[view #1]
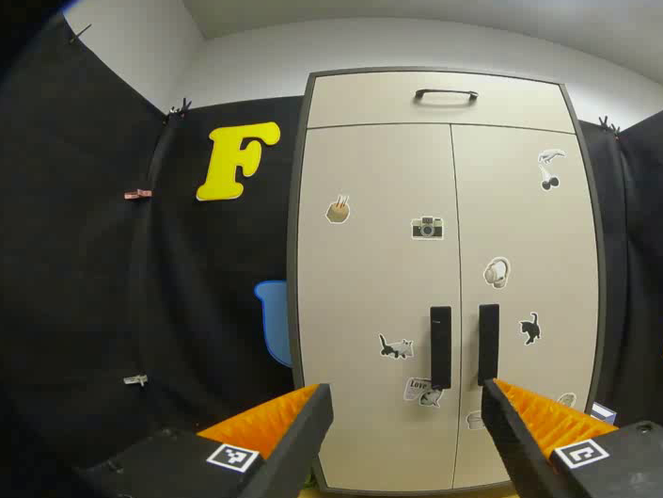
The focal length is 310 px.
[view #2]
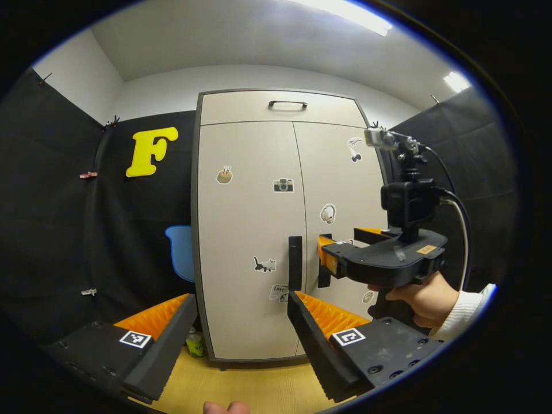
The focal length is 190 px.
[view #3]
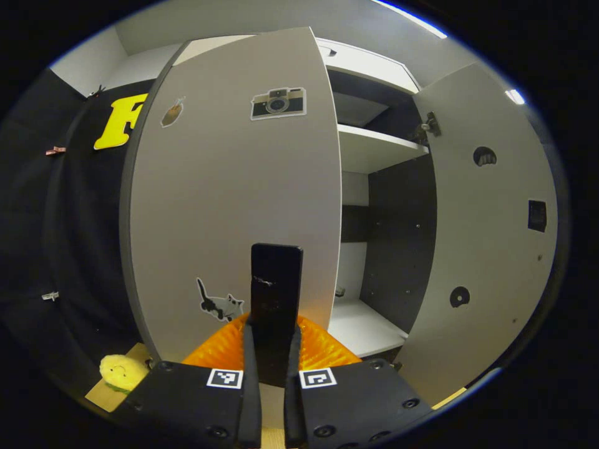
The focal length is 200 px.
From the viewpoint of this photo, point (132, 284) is 16 cm away.
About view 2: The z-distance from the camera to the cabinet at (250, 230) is 42 cm.
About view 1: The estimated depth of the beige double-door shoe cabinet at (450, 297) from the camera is 41 cm.
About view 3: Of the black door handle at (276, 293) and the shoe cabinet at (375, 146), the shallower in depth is the black door handle.
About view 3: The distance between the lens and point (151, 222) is 16 cm.
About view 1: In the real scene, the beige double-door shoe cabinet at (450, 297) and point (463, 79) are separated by 46 cm, point to point.
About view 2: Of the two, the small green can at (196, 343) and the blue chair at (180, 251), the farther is the blue chair.
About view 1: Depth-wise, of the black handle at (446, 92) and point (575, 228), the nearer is point (575, 228).
